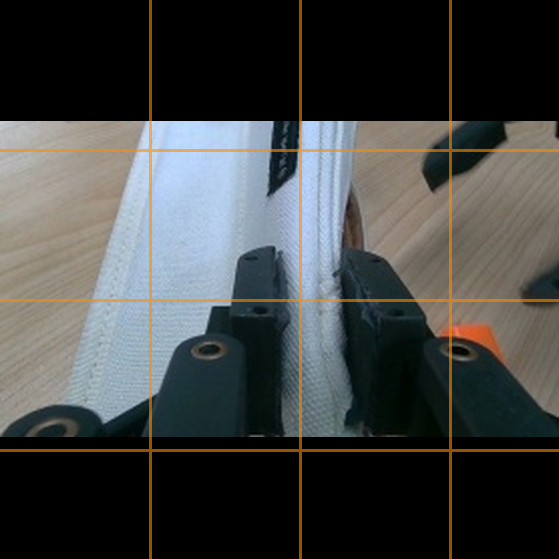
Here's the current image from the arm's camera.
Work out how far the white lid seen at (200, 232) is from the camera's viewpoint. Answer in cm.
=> Approximately 19.7 centimeters
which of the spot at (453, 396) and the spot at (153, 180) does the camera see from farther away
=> The spot at (153, 180)
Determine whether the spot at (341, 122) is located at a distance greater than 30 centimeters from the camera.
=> Nope
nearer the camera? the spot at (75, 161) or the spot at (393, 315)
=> The spot at (393, 315)
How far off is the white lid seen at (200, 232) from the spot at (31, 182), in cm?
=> Approximately 9.0 centimeters
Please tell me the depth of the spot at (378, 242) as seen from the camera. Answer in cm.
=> Approximately 24.0 centimeters
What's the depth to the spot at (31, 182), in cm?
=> Approximately 21.3 centimeters
